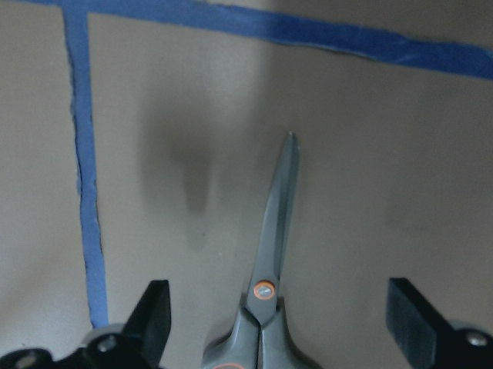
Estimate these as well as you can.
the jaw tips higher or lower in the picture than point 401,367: higher
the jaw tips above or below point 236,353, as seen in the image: above
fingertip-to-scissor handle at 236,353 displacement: left: 1.9 centimeters, down: 4.3 centimeters, forward: 3.9 centimeters
